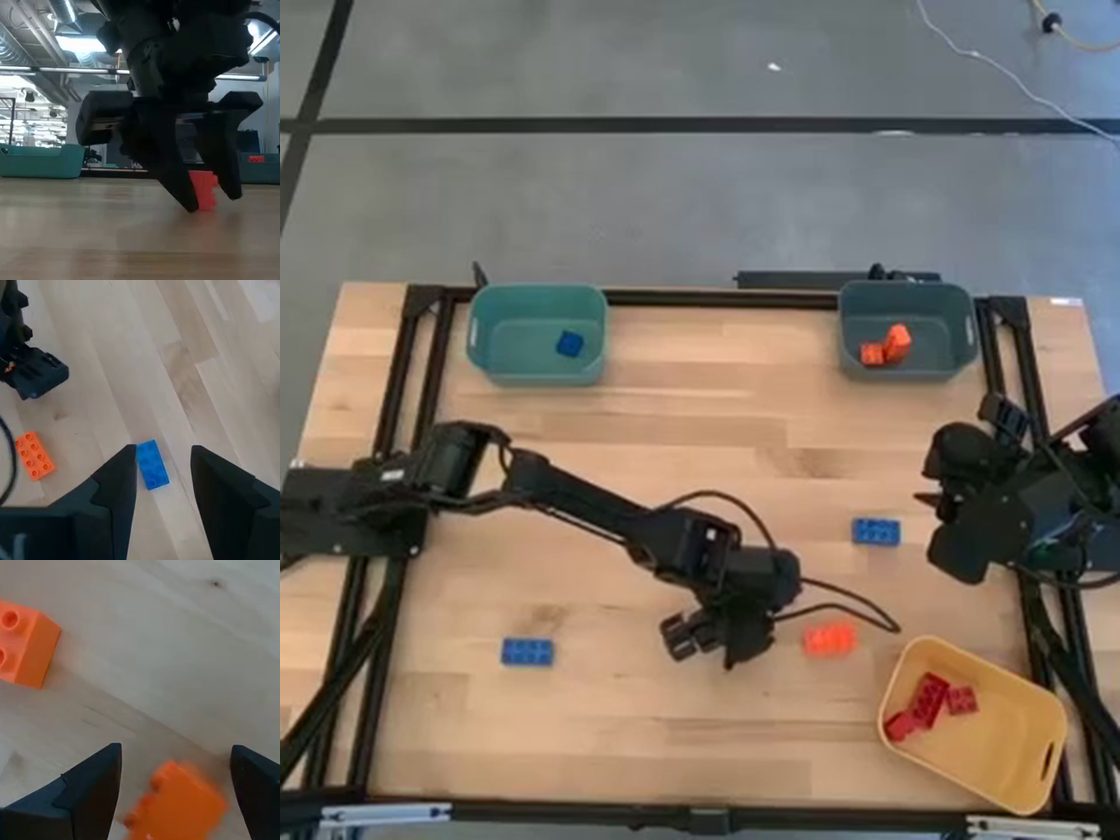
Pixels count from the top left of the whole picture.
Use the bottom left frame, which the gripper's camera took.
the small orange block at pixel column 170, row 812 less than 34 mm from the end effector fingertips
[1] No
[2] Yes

[2]

